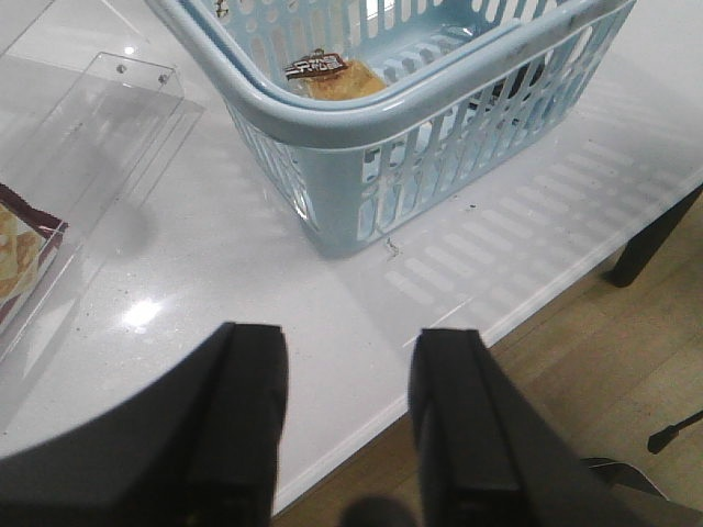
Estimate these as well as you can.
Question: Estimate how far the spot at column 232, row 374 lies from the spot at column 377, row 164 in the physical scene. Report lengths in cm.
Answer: It comes to 25.3 cm.

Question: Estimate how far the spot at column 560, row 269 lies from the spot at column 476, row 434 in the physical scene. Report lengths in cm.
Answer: It comes to 35.4 cm.

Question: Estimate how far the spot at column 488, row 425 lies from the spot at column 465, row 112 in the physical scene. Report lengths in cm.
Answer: It comes to 27.0 cm.

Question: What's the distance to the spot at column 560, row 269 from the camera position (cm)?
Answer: Depth: 40.6 cm.

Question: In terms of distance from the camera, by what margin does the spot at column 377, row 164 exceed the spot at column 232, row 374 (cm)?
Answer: Depth difference is 24.0 cm.

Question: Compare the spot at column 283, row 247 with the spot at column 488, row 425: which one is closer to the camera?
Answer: The nearer one is the spot at column 488, row 425.

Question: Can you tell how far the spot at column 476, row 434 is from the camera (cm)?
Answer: Its depth is about 7.9 cm.

